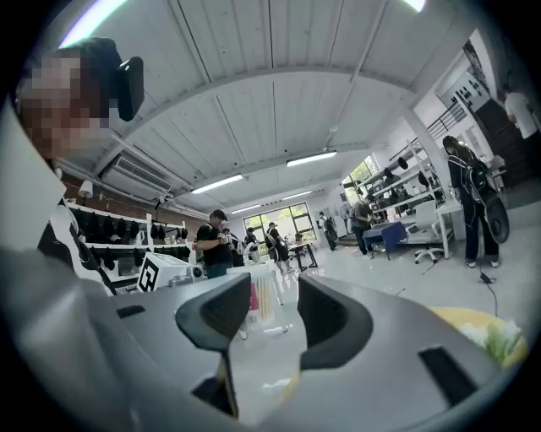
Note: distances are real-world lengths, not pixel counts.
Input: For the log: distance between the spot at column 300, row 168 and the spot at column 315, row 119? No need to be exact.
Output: 1.7 m
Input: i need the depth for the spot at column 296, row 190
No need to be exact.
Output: 4.7 m
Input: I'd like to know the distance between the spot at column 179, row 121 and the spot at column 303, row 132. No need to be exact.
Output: 2.1 m
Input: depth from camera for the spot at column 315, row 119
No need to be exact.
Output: 2.0 m
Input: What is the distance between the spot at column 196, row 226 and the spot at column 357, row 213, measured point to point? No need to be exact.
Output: 4.8 m
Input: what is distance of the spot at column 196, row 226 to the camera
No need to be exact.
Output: 3.9 m
